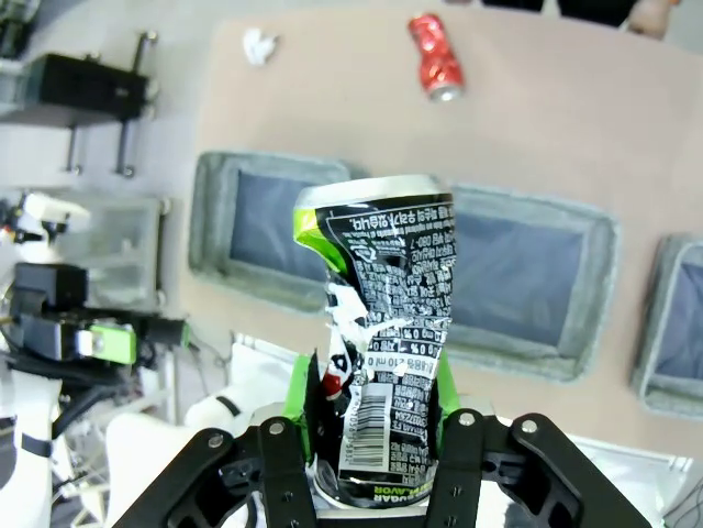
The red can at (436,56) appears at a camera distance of 48.7 cm.
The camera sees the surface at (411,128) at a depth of 55.8 cm.
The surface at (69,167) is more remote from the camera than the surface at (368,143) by 181.2 cm.
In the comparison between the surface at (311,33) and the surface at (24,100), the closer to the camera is the surface at (311,33).
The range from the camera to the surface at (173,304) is 202.5 cm.
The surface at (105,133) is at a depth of 217.1 cm.
